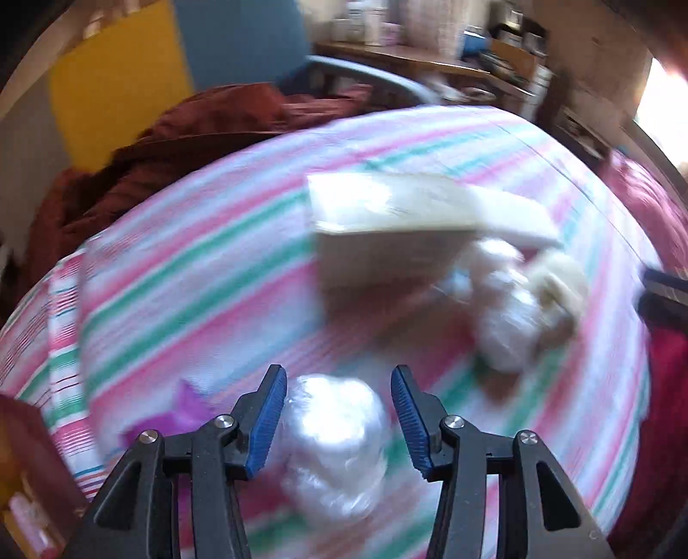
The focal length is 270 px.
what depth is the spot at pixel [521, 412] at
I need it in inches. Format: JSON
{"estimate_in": 4.9}
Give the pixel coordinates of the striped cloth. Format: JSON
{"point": [172, 275]}
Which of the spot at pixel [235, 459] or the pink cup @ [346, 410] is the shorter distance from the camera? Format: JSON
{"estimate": null}
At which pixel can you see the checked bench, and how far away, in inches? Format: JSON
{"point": null, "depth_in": null}
